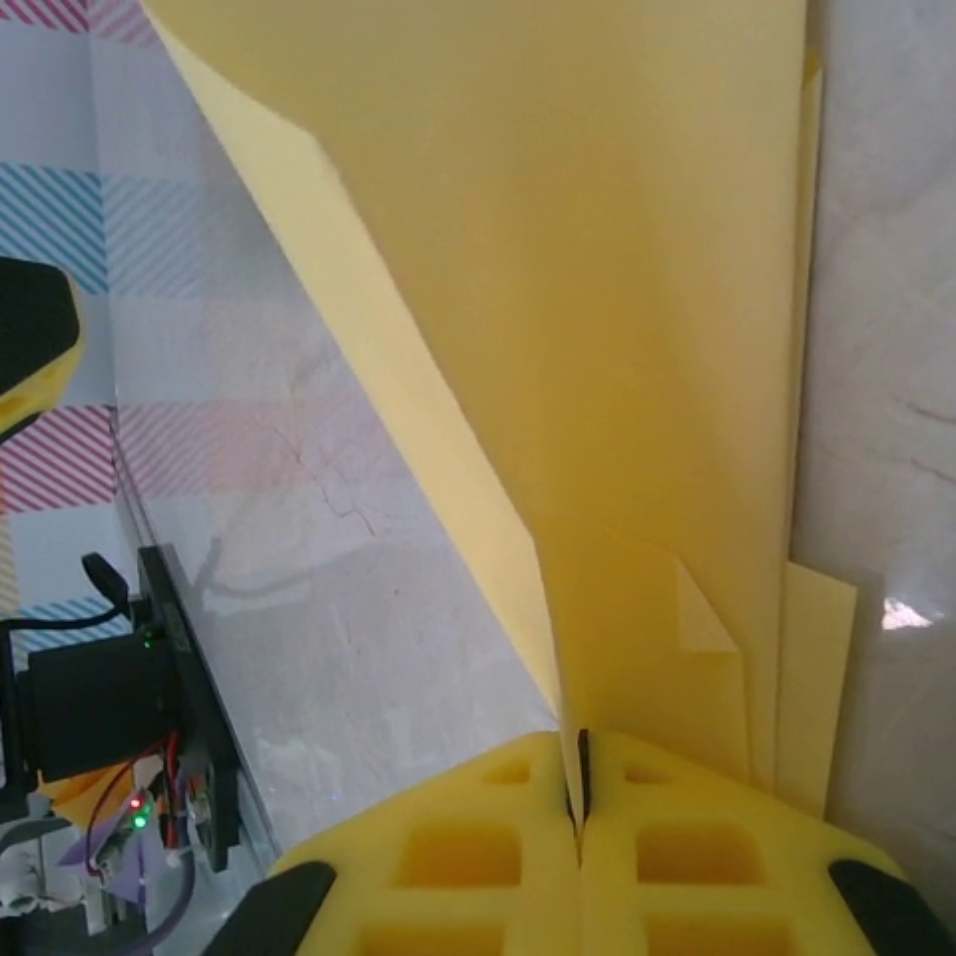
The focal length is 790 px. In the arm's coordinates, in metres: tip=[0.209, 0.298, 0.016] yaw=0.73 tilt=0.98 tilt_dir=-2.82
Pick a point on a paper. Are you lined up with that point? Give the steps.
Paper: at (530, 204)
Spot straight below the gripper: (636, 755)
Error right in the picture ≈ -0.001 m
Error up in the picture ≈ 0.065 m
Picture right, in the arm's axes = (cos(yaw), sin(yaw)) = (cos(0.73), sin(0.73)) = (0.745, 0.667)
Picture up, in the arm's axes = (-sin(yaw), cos(yaw)) = (-0.667, 0.745)
Move = error right × picture right + error up × picture up = -0.001 × (0.745, 0.667) + 0.065 × (-0.667, 0.745) = (-0.044, 0.048) m
Target = tip + move = (0.209, 0.298) + (-0.044, 0.048) = (0.165, 0.346) m
Distance to move = √((-0.044)² + 0.048²) = 0.065 m
Lined up (within 0.02 m)? 0.065 ≥ 0.02, so no
